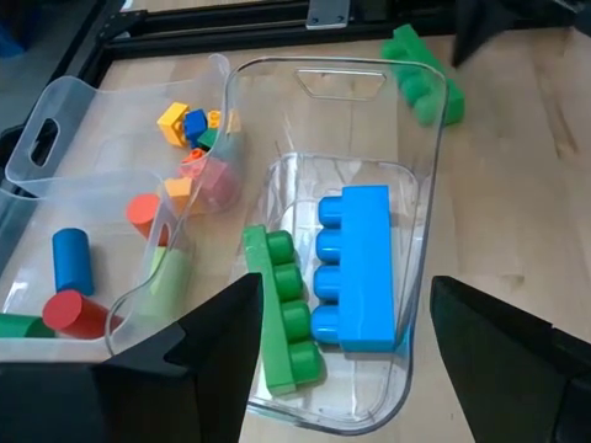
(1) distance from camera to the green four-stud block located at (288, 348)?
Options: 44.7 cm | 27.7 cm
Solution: 27.7 cm
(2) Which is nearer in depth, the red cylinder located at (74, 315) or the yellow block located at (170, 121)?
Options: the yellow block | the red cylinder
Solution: the red cylinder
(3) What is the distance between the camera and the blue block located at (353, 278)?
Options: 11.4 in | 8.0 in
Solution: 11.4 in
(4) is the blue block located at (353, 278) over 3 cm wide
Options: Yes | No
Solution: Yes
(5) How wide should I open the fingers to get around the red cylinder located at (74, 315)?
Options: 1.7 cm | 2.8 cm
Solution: 2.8 cm
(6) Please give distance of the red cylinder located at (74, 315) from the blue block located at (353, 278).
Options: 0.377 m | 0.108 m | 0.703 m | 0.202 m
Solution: 0.202 m
